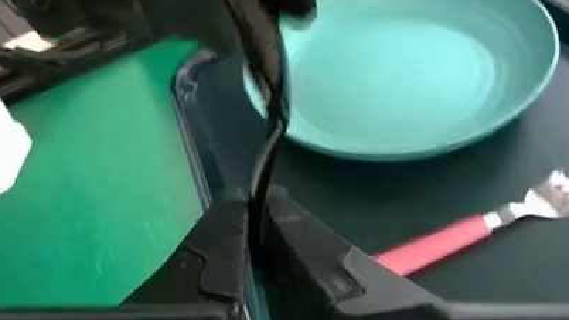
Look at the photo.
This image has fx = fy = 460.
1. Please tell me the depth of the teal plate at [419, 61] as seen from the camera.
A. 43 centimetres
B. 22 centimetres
A
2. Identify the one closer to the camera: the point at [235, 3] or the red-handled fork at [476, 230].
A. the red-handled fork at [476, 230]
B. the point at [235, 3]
B
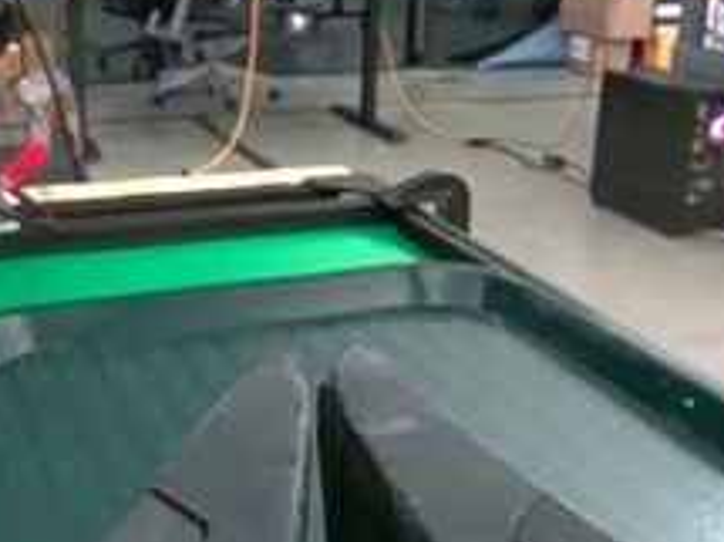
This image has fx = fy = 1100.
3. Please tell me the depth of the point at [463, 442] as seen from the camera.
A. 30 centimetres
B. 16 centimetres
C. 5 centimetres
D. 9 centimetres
D
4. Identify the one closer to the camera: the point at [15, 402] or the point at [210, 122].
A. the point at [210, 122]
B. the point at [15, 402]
B
